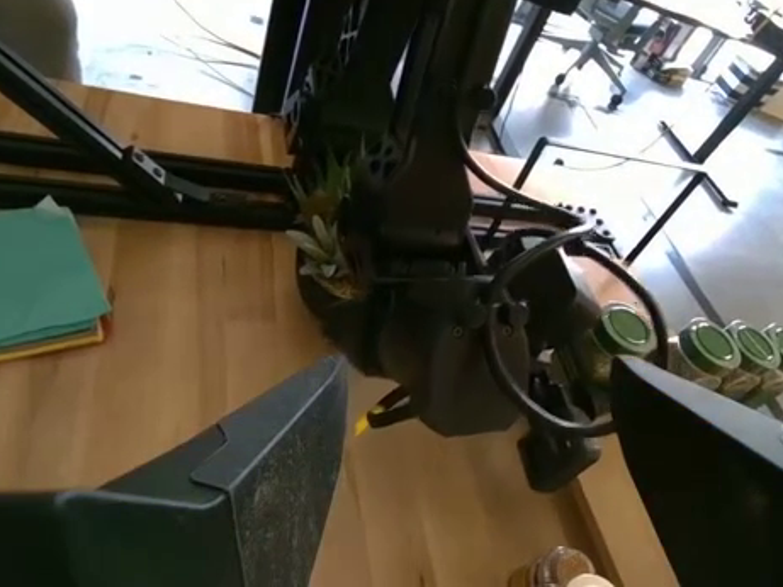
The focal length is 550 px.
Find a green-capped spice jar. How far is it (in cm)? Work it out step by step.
Position in the image: (704, 352)
Opposite edges: (680, 332), (723, 375)
Apparent span = √((723 − 680)² + (375 − 332)²) = 61 px
Actual span ≈ 4.2 cm
Depth = focal length × actual span ÷ apparent span = 550 × 4.2 ÷ 61 = 37.9 cm
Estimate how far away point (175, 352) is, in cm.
41.1
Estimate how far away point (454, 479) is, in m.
0.42
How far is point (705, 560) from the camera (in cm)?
7.6
